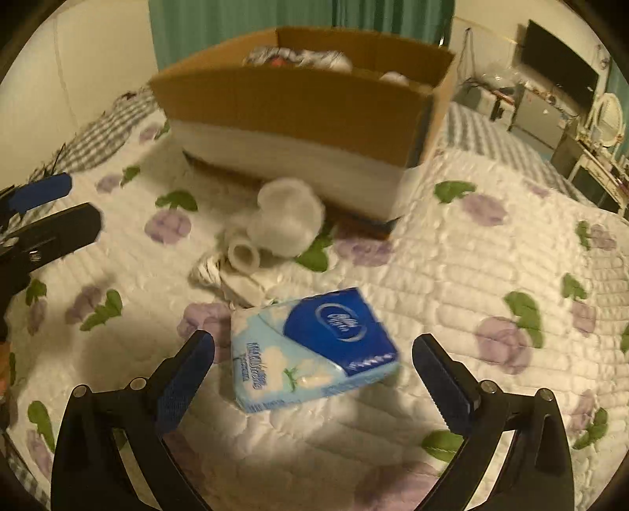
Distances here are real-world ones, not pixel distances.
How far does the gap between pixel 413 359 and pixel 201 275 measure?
0.403 ft

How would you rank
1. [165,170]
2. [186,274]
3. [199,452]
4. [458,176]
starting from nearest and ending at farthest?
[199,452], [186,274], [458,176], [165,170]

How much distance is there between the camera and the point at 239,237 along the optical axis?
0.434 feet

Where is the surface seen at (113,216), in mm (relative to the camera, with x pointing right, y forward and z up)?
(-202, 179, 48)

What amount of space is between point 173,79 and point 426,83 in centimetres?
23.0

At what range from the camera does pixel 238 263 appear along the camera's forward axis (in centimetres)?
13.0

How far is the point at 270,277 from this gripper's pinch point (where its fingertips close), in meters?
0.040

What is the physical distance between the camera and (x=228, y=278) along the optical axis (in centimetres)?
13.2

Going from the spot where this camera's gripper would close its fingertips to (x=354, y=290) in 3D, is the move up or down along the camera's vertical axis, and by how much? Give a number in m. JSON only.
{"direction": "up", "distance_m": 0.022}

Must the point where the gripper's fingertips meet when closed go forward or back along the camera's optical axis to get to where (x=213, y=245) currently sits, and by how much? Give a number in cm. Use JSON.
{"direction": "forward", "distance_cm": 4.2}

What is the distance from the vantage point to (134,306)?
131 millimetres

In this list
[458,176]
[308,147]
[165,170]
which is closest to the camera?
[308,147]

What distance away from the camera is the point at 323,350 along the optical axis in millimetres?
97

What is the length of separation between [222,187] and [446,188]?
20.1 centimetres

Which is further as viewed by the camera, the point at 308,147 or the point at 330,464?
the point at 308,147

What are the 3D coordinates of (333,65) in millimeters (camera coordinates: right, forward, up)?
(16, 147, 160)

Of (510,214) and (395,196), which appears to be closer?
(395,196)

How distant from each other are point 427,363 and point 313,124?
121 mm

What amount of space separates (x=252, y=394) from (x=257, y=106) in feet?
0.456

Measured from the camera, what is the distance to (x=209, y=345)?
96 mm

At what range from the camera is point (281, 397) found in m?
0.086

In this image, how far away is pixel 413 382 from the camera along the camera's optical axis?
105 mm

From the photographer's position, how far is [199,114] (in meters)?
0.130

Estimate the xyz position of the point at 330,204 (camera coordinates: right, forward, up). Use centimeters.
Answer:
(1.1, 15.5, 3.9)

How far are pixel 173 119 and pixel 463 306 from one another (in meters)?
0.252

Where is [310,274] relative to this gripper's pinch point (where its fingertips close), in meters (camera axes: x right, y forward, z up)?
(-0.003, 0.024, 0.030)
